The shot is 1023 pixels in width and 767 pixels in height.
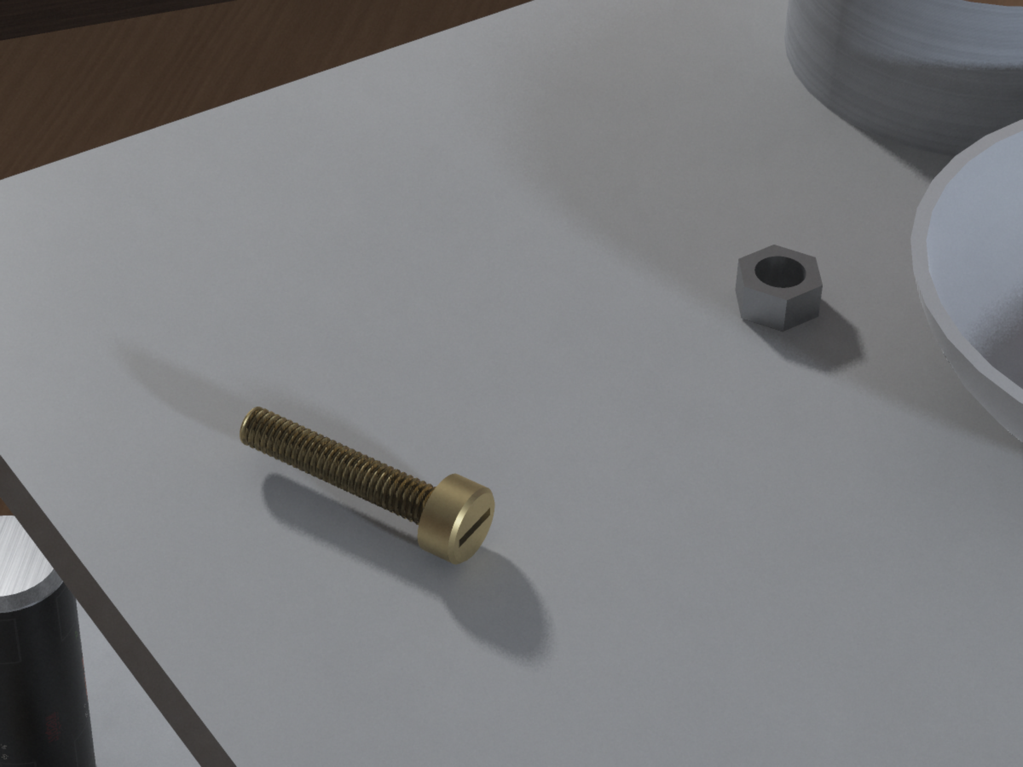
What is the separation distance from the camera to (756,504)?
48.2 centimetres

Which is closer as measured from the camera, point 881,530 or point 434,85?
point 881,530

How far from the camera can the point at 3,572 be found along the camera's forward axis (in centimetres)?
98.7

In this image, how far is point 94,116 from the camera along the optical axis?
2991mm

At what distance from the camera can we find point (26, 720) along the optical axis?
101.8 cm

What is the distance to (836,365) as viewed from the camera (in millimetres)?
514

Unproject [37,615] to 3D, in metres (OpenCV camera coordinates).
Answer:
(-0.183, 0.089, 0.986)

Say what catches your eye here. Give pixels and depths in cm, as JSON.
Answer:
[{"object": "bolt", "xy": [435, 510], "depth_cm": 45.9}]

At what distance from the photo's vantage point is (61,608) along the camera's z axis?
1.00 meters

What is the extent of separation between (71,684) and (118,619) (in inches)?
22.85

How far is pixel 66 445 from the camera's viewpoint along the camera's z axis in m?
0.49

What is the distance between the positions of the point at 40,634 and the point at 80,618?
0.16 metres

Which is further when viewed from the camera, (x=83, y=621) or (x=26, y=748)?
(x=83, y=621)

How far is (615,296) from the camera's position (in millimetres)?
529

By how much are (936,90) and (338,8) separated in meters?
2.67

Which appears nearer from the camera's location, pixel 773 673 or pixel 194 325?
pixel 773 673

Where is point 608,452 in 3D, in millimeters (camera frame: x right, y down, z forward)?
(19, 13, 492)

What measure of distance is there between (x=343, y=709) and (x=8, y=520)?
23.37 inches
